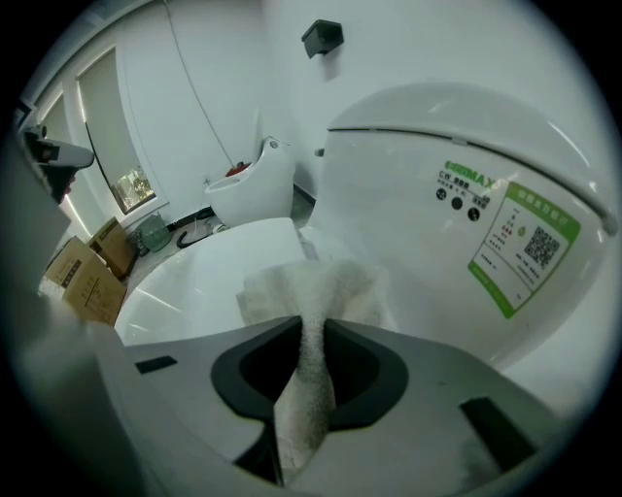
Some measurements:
Estimate how far from the lens the spot at (359, 243) is.
(A) 145 millimeters (B) 98 millimeters (C) 216 millimeters (D) 66 millimeters
Answer:
(C)
Please compare the spot at (199, 164) and the spot at (321, 317) and say which is nearer to the camera.
(A) the spot at (321, 317) (B) the spot at (199, 164)
Answer:
(A)
How far into the scene is the spot at (186, 161), counting from the camera?
(A) 1161 millimeters (B) 538 millimeters (C) 2504 millimeters
Answer:
(A)
Estimate the camera's range to the spot at (395, 193).
(A) 56 millimeters (B) 34 millimeters (C) 90 millimeters (D) 145 millimeters
Answer:
(D)
Please tell me the depth of the spot at (328, 228) as seen from the camera.
(A) 166 millimeters (B) 304 millimeters
Answer:
(B)
Find the distance between the spot at (352, 129) and the camera.
(A) 325 millimeters (B) 92 millimeters (C) 173 millimeters
Answer:
(C)
